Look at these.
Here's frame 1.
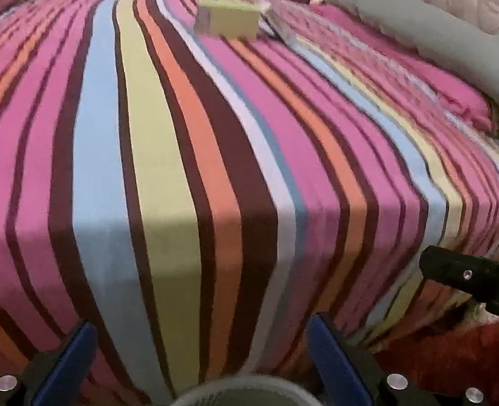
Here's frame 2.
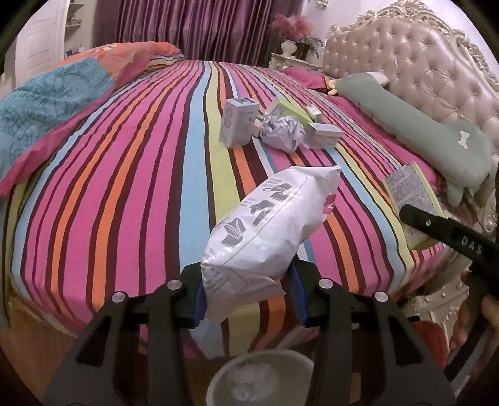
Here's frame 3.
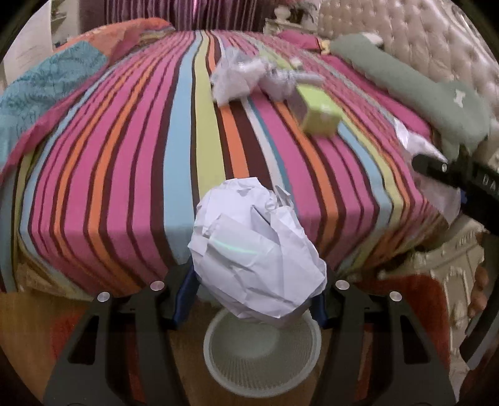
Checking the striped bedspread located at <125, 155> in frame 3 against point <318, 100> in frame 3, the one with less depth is the striped bedspread located at <125, 155> in frame 3.
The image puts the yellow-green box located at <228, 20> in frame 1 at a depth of 0.362 m.
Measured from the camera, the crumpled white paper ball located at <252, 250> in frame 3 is 0.071 m away.
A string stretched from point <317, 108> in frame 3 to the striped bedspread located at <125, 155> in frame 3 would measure 0.259 m.
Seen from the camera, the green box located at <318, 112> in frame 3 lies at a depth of 0.230 m.
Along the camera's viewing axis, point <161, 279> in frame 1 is 0.168 m out.
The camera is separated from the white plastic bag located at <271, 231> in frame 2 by 0.084 m.
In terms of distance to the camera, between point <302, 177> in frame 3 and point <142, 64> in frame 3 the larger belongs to point <142, 64> in frame 3.
